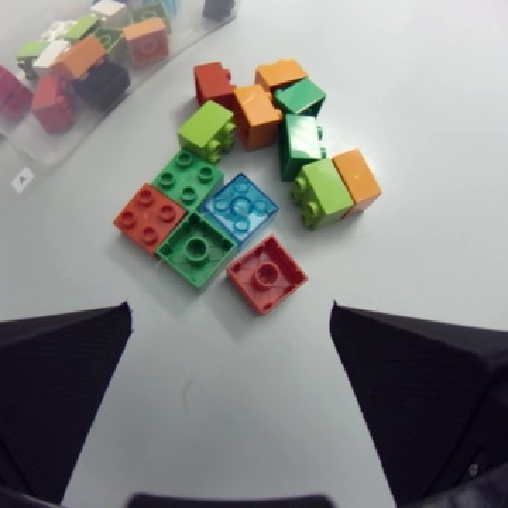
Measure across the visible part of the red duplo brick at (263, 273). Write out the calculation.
Real size ≈ 3.3 cm
Opposite edges: (247, 253), (284, 297)
Size in the image = sqrt((284 - 247)^2 + (297 - 253)^2) = 57 px
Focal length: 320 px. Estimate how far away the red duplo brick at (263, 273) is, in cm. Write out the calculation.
Distance from the camera = focal length * real size / size in the image = 320 * 3.3 / 57 = 18.5 cm
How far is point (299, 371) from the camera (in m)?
0.171
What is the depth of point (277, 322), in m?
0.180
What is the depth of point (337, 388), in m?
0.168
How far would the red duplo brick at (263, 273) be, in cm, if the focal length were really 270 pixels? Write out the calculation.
Distance from the camera = focal length * real size / size in the image = 270 * 3.3 / 57 = 15.6 cm
